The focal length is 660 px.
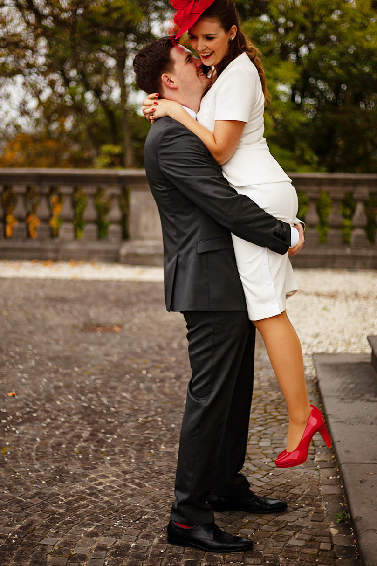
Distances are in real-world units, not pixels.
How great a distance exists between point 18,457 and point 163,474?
0.80 m

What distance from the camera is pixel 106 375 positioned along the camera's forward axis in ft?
16.3

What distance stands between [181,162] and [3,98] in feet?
38.0

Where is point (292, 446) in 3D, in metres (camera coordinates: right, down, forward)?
(0.44, 0.69, 2.81)

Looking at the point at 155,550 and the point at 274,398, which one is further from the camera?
the point at 274,398

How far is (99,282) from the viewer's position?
864 centimetres

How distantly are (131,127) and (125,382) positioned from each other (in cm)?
988

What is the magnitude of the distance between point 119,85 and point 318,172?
438 cm

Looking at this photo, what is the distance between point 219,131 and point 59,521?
5.95 feet

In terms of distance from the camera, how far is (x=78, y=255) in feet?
34.0

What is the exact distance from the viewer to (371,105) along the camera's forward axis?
42.6 ft

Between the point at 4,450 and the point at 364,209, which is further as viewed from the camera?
the point at 364,209

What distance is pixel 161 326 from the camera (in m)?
6.43

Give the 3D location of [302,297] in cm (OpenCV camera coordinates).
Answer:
(133, 17, 778)

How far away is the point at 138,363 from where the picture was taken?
5274 millimetres

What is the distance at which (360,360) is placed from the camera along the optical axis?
4992 millimetres

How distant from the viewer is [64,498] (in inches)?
124

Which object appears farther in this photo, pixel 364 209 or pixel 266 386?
pixel 364 209

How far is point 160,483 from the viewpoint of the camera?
332 centimetres

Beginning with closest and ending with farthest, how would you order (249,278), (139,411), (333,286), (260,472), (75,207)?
1. (249,278)
2. (260,472)
3. (139,411)
4. (333,286)
5. (75,207)

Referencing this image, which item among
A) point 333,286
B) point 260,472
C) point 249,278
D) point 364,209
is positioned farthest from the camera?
point 364,209

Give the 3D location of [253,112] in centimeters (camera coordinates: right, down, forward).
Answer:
(27, -69, 268)

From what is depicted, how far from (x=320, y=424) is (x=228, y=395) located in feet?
1.47
